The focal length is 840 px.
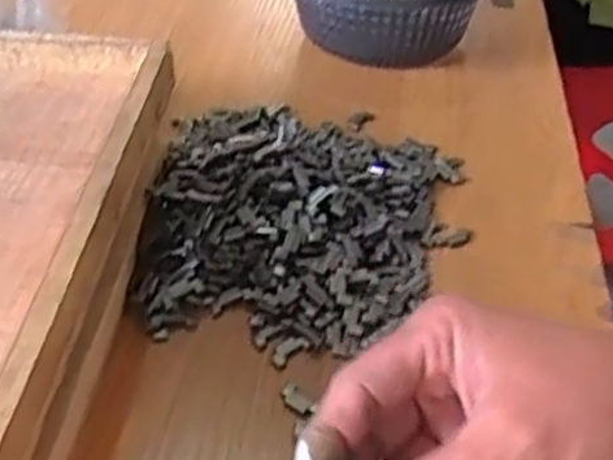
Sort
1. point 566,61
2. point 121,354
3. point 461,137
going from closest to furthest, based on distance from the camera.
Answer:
point 121,354, point 461,137, point 566,61

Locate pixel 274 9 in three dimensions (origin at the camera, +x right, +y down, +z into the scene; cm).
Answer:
(-2.8, -19.3, 74.3)

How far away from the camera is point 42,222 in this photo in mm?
377

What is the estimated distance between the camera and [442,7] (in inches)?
24.00

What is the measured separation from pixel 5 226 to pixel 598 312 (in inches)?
11.77

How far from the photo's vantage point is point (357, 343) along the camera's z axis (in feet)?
1.345

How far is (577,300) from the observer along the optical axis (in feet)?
1.472

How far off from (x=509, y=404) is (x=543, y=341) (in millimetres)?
30

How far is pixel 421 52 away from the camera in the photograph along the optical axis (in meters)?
0.669

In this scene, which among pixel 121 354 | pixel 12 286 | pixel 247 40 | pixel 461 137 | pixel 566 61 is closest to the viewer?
pixel 12 286

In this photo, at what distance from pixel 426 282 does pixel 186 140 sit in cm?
19.3

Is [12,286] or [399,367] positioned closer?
[399,367]

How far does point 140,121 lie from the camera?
16.19 inches

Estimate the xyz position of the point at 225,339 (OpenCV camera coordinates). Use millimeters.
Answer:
(-40, 55, 415)

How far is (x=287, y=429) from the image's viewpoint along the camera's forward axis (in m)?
0.373

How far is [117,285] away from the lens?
40.9 centimetres

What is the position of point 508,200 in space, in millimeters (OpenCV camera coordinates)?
(124, -18, 518)

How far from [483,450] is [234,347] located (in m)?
0.189

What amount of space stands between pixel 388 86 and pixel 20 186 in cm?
30.6

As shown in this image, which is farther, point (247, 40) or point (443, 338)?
point (247, 40)

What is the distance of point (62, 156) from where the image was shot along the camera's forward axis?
422 millimetres

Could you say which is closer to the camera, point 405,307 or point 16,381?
point 16,381

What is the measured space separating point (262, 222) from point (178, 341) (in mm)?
76
